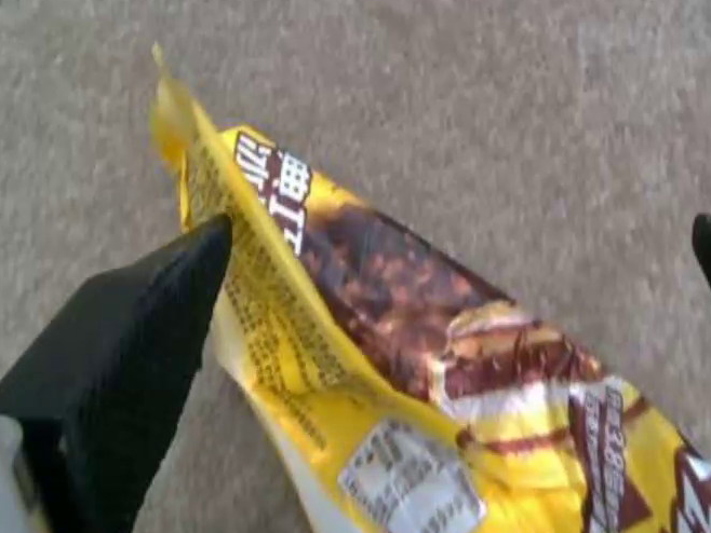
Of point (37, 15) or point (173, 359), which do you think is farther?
point (37, 15)

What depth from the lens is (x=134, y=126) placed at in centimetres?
19.7

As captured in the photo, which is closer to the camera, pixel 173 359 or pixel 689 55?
pixel 173 359

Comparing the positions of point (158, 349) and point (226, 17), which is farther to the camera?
point (226, 17)

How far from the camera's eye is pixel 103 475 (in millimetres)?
79

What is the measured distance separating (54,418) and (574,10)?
0.647ft

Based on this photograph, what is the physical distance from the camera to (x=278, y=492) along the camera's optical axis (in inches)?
6.76

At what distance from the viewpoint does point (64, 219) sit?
0.19m

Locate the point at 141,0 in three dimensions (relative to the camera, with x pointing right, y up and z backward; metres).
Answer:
(-0.081, 0.076, -0.207)

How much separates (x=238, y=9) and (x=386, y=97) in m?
0.06

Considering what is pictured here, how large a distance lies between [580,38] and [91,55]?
0.607 ft

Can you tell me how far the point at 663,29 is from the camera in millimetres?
193

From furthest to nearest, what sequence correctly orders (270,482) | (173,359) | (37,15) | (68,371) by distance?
(37,15) > (270,482) > (173,359) > (68,371)

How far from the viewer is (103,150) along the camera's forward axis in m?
0.20

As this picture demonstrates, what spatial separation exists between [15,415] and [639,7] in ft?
0.71

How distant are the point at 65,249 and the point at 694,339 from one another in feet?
0.71

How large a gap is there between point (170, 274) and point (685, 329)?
16.6 cm

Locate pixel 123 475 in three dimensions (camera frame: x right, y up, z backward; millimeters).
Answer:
(-34, -23, -84)

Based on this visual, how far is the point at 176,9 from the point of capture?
205 millimetres

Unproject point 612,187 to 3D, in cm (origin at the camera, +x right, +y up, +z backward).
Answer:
(9.4, 2.2, -18.3)

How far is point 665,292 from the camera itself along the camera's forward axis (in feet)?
0.57

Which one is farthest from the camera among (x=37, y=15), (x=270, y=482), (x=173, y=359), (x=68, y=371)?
(x=37, y=15)

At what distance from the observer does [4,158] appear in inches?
7.77
